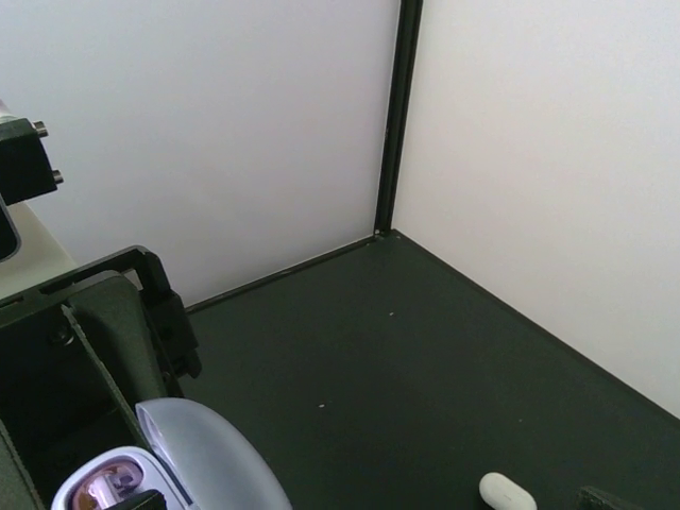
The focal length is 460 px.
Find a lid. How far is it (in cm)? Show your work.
Location: (217, 464)
Endpoints: (179, 482), (241, 435)
Apparent size = √((241 − 179)² + (482 − 435)²) = 78 px
Actual size ≈ 1.9 cm
Depth = focal length × actual size ÷ apparent size = 460 × 1.9 ÷ 78 = 11.2 cm
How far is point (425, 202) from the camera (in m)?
0.959
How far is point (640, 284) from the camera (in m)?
0.666
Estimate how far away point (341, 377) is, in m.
0.683
